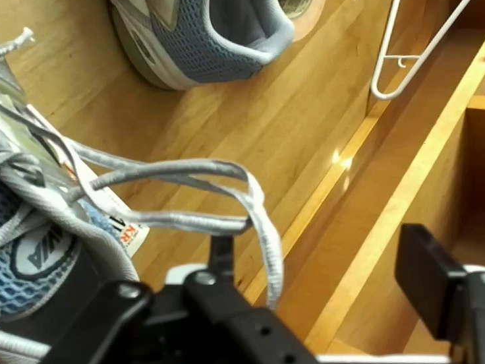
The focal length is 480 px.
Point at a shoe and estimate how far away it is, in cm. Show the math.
Pixel: (204, 27)
Edges: (114, 24), (292, 24)
Apparent size = 292 - 114 = 178 px
Physical size ≈ 12.0 cm
Depth = focal length * physical size / apparent size = 480 * 12.0 / 178 = 32.4 cm
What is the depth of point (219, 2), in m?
0.35
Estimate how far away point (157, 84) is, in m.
0.36
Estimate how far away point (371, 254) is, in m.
0.37
